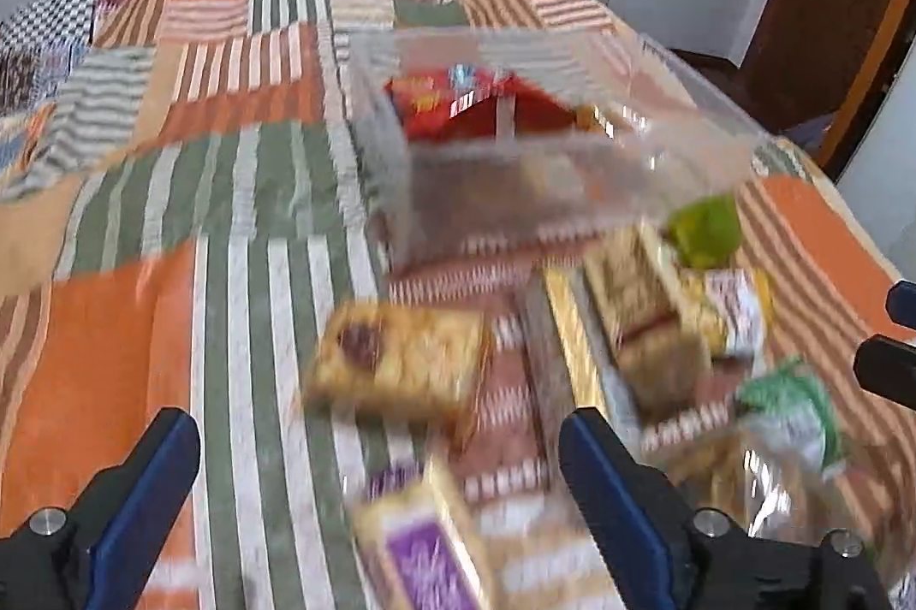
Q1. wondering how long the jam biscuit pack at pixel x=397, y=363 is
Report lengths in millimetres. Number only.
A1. 74

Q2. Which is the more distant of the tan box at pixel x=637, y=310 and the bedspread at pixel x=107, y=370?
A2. bedspread

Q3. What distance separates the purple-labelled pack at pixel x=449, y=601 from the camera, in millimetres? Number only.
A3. 162

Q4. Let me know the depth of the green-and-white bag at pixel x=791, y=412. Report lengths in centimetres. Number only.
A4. 19

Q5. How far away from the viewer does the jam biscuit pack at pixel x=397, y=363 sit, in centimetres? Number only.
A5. 22

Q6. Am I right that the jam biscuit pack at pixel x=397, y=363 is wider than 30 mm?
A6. Yes

